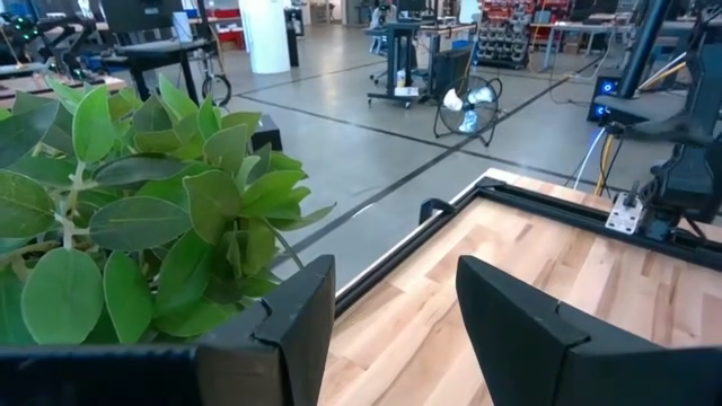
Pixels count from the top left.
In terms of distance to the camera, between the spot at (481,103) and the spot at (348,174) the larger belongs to the spot at (481,103).
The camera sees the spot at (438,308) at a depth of 0.6 m.
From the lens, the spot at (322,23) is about 6.0 m away.
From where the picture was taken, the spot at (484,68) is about 4.8 m away.
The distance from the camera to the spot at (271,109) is 4.2 m.
